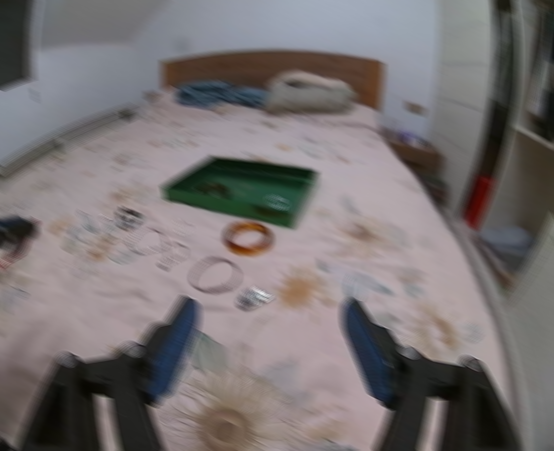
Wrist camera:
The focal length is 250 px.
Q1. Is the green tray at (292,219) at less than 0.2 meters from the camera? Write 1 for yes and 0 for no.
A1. 0

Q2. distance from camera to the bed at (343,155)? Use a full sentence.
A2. The bed at (343,155) has a depth from the camera of 0.825 meters.

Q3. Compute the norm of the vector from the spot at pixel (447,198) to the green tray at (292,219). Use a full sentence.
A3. The segment joining the spot at pixel (447,198) and the green tray at (292,219) has a length of 1.481 meters.

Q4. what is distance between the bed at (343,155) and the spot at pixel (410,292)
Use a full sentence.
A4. The distance from the bed at (343,155) to the spot at pixel (410,292) is 0.621 meters.

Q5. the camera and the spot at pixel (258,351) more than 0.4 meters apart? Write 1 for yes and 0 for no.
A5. 0

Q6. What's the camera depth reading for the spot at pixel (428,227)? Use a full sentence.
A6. In this image, the depth of the spot at pixel (428,227) is roughly 0.451 meters.

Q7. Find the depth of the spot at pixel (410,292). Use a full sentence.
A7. The depth of the spot at pixel (410,292) is 0.307 meters.

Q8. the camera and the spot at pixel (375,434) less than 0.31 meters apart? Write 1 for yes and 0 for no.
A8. 1

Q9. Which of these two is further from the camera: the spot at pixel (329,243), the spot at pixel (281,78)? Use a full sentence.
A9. Measured from the camera, the farther of the spot at pixel (329,243) and the spot at pixel (281,78) is the spot at pixel (281,78).

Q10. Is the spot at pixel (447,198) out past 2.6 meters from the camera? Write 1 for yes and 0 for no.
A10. 0

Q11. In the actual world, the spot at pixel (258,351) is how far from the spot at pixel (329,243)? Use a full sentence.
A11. Measured in 3D, the distance from the spot at pixel (258,351) to the spot at pixel (329,243) is 0.216 meters.

